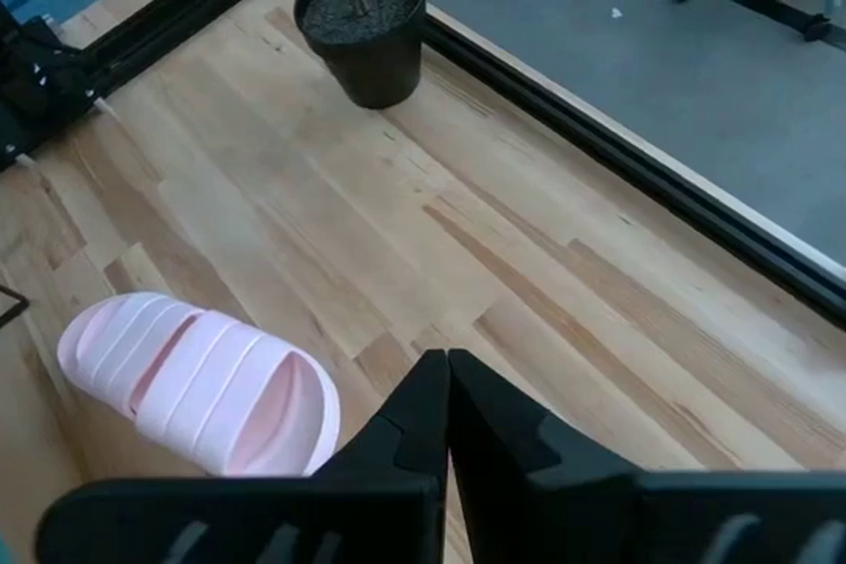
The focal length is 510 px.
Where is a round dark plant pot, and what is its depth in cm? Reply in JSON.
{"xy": [370, 54], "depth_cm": 45.6}
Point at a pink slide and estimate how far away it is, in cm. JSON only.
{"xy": [221, 390], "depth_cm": 33.3}
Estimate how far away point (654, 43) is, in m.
1.673
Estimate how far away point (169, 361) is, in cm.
34.1
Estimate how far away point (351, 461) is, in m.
0.061
